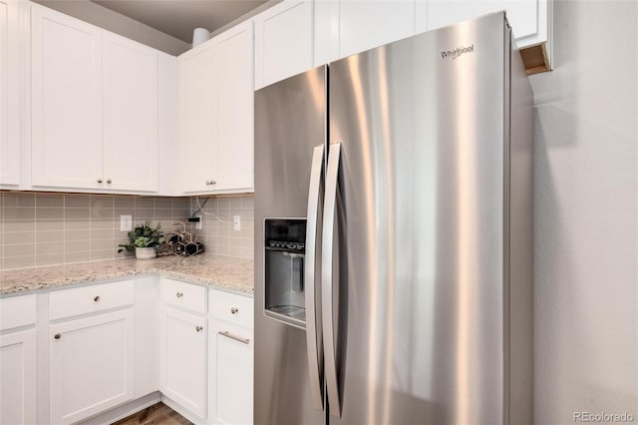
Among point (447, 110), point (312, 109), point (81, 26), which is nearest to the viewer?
point (447, 110)

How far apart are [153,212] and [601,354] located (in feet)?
9.33

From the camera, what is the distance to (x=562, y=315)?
1.36 metres

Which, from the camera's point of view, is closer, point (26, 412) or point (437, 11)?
point (437, 11)

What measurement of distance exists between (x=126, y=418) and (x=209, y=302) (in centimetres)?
100

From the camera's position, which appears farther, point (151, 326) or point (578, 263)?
point (151, 326)

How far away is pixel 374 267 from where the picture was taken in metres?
1.00

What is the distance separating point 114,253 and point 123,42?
1.45 m

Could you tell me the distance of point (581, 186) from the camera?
133 cm

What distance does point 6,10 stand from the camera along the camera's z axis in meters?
1.88

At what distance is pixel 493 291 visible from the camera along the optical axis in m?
0.82

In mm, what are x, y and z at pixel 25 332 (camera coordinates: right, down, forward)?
(-1429, 585, 1753)

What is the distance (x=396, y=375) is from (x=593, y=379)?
87 cm

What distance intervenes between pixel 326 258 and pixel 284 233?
0.89ft

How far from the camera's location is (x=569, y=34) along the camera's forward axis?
4.42 feet

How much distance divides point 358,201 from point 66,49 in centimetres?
212

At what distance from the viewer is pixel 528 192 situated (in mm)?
1228

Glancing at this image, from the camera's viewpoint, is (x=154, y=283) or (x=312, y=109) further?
(x=154, y=283)

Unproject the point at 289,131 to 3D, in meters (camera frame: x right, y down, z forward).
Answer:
(-0.10, -0.28, 1.24)

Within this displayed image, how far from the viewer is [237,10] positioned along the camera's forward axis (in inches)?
103

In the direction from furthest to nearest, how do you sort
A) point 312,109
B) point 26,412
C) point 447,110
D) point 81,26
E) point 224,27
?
point 224,27, point 81,26, point 26,412, point 312,109, point 447,110

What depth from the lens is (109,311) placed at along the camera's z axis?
2043mm

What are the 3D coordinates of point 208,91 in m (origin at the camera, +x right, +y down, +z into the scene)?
(-0.72, -0.79, 2.36)
